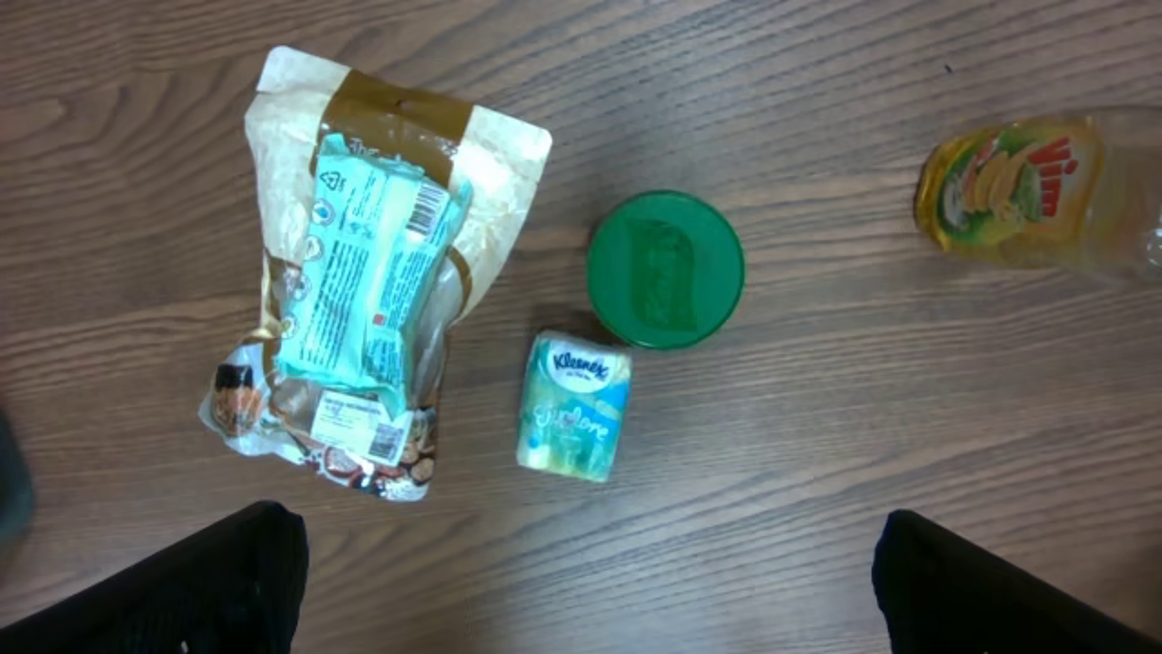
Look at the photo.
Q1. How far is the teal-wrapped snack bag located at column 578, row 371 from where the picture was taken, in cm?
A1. approximately 31.3 centimetres

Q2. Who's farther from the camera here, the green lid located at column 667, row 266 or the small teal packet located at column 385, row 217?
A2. the small teal packet

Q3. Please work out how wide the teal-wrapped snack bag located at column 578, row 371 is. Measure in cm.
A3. approximately 5.5 centimetres

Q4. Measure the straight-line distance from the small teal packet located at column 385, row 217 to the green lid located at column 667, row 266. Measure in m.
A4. approximately 0.145 metres

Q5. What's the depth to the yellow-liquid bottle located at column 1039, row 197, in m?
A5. approximately 0.219 metres

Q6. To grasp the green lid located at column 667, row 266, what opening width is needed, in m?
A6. approximately 0.063 metres

